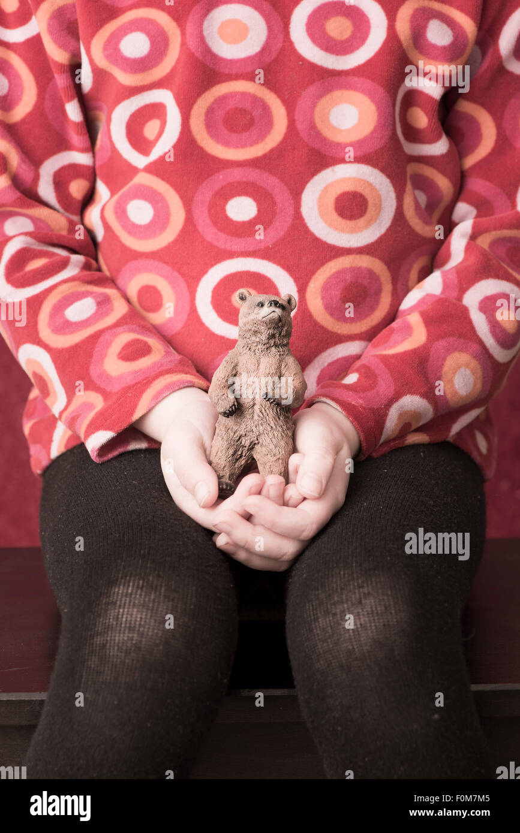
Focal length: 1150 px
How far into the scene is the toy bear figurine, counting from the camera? roughly 53.1 centimetres
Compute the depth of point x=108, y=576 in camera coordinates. roughly 49.8 centimetres
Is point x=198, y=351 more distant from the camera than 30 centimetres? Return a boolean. true
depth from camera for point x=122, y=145 roughly 64.5 centimetres
